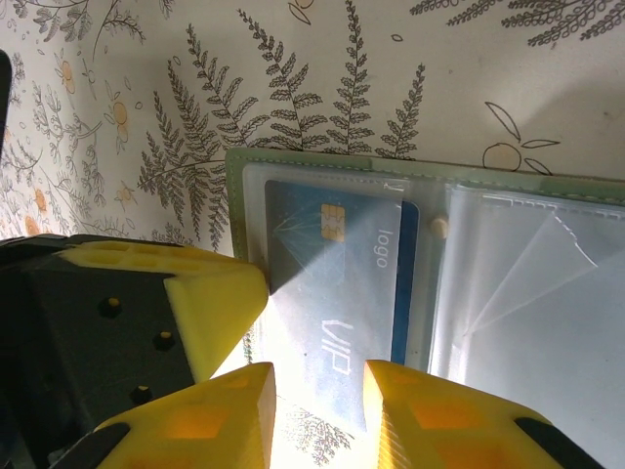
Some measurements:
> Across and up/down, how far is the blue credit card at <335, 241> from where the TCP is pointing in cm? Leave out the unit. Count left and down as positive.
-0.5, -1.9
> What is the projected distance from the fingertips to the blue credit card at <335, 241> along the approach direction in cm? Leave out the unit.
3.8
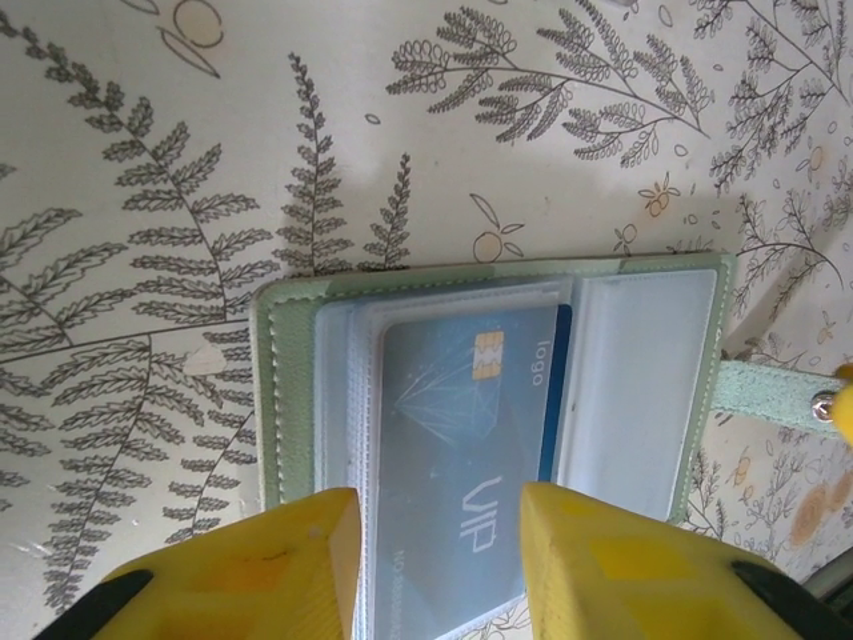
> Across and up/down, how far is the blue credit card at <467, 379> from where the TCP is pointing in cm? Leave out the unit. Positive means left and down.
-0.6, -0.9
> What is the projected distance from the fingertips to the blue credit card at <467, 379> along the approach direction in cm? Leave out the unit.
3.1
